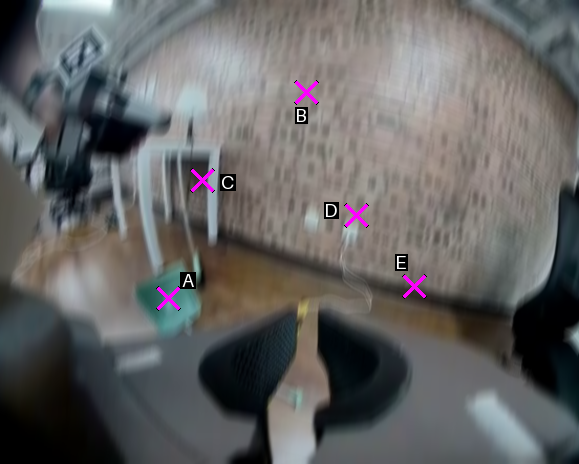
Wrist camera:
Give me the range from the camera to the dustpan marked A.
It's roughly 60.6 cm from the lens.
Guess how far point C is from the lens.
It's roughly 122.8 cm from the lens.
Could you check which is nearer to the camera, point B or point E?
That would be point B.
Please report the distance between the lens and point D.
Point D sits about 88.1 cm away.
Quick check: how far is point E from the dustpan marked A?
I'd say 144.5 cm.
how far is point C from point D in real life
The distance is about 122.6 cm.
